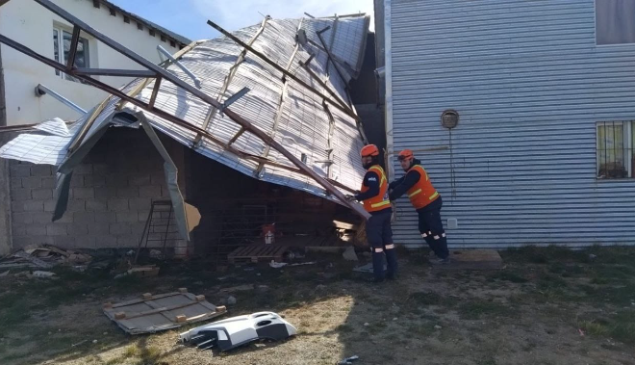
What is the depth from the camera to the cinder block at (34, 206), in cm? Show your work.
Edges: (23, 206), (45, 206)
Actual span parallel to the image plane ≈ 40.9 cm
Span in the image = 45 − 23 = 22 px
Focal length ≈ 540 px
Depth = focal length × actual span ÷ span in the image = 540 × 40.9 ÷ 22 = 1003.9 cm
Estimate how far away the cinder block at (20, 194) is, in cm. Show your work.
Edges: (10, 194), (31, 194)
Actual span parallel to the image plane ≈ 39.6 cm
Span in the image = 31 − 10 = 21 px
Depth = focal length × actual span ÷ span in the image = 540 × 39.6 ÷ 21 = 1018.3 cm
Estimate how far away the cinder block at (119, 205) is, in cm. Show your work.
Edges: (106, 205), (129, 205)
Actual span parallel to the image plane ≈ 41.5 cm
Span in the image = 129 − 106 = 23 px
Depth = focal length × actual span ÷ span in the image = 540 × 41.5 ÷ 23 = 974.3 cm
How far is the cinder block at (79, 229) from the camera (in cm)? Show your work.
Edges: (68, 229), (90, 230)
Actual span parallel to the image plane ≈ 41.0 cm
Span in the image = √((90 − 68)² + (230 − 229)²) = 22 px
Depth = focal length × actual span ÷ span in the image = 540 × 41.0 ÷ 22 = 1006.4 cm
